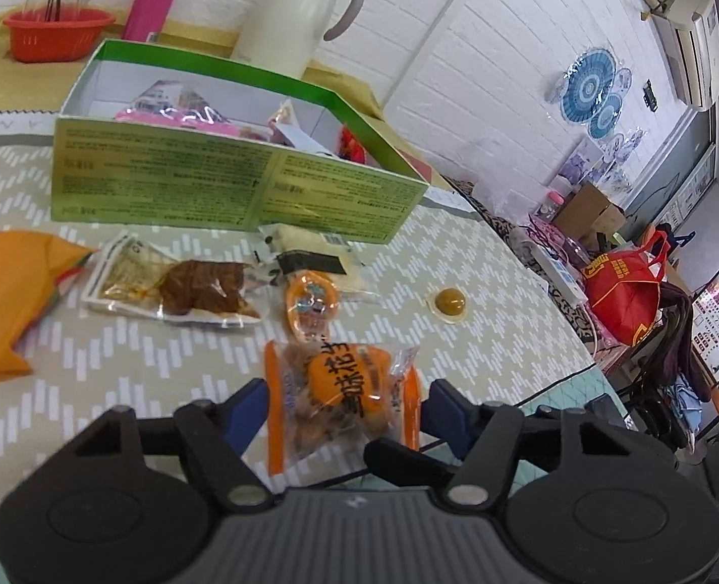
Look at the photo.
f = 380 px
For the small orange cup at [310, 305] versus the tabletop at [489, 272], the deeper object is the tabletop.
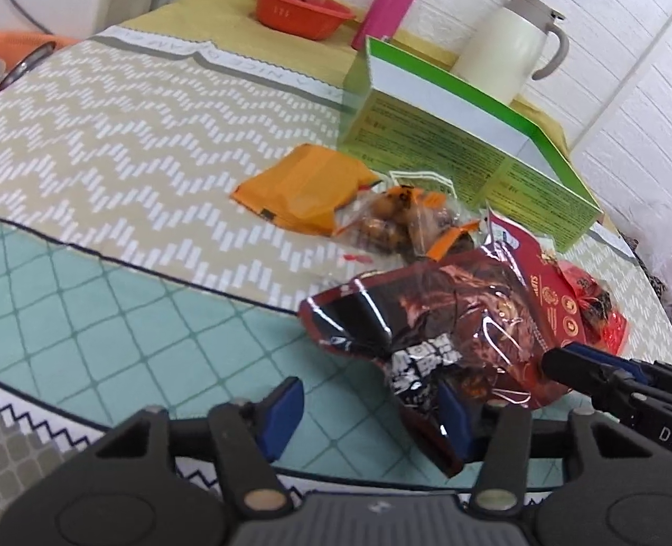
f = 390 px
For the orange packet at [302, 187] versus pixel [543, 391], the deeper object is the orange packet at [302, 187].
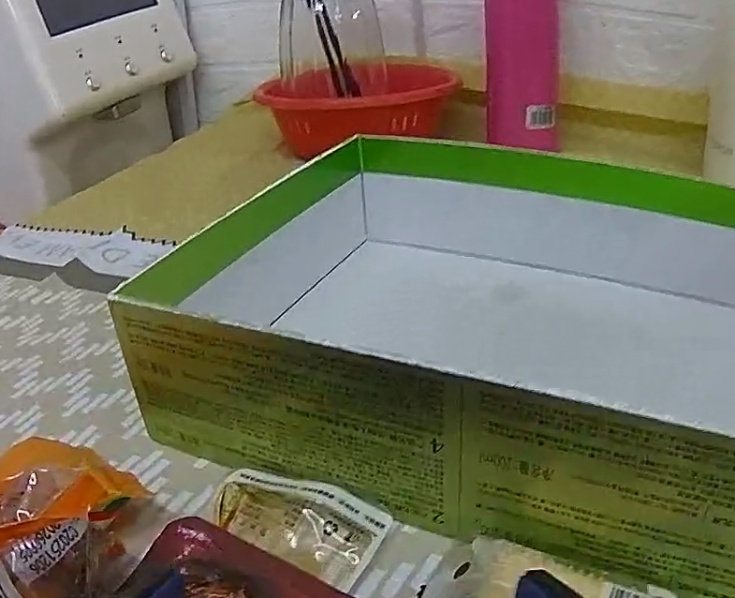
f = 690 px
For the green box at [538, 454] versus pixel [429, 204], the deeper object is pixel [429, 204].
